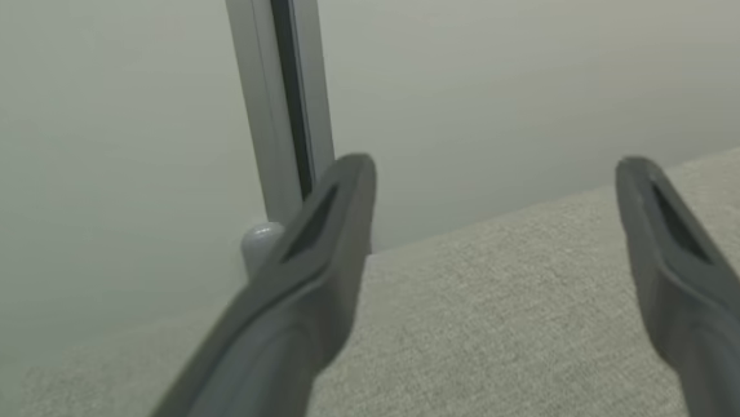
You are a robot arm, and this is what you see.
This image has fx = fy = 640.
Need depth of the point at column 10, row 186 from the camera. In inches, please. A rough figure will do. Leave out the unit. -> 20
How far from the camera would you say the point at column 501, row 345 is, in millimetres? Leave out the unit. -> 245
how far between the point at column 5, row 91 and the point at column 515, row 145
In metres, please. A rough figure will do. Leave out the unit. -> 0.42
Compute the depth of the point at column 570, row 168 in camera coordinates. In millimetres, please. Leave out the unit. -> 662
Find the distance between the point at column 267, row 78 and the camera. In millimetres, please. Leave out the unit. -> 531
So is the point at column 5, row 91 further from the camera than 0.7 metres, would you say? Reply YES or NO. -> NO
